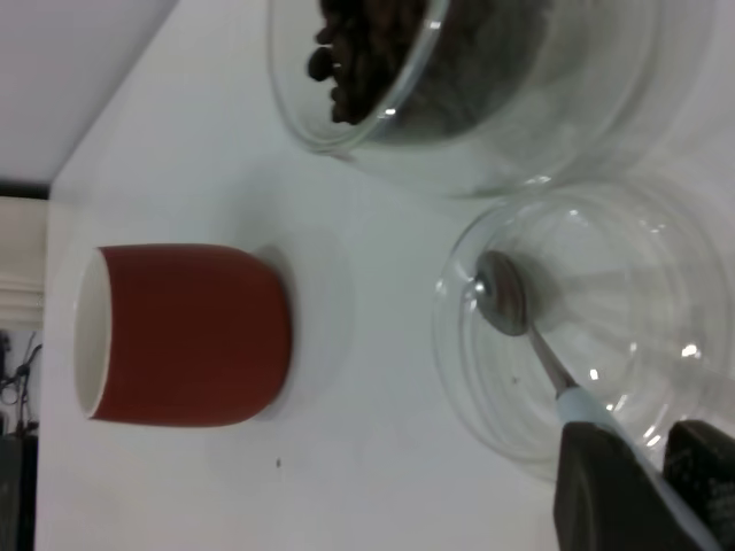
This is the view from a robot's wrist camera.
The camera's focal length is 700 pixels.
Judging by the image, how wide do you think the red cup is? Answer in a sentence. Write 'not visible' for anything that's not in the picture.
The span of the red cup from edge to edge is 11.4 cm.
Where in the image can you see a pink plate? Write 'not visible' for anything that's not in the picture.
not visible
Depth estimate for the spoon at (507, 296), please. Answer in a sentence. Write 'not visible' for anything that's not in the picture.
The spoon at (507, 296) sits 21.5 cm from the camera.
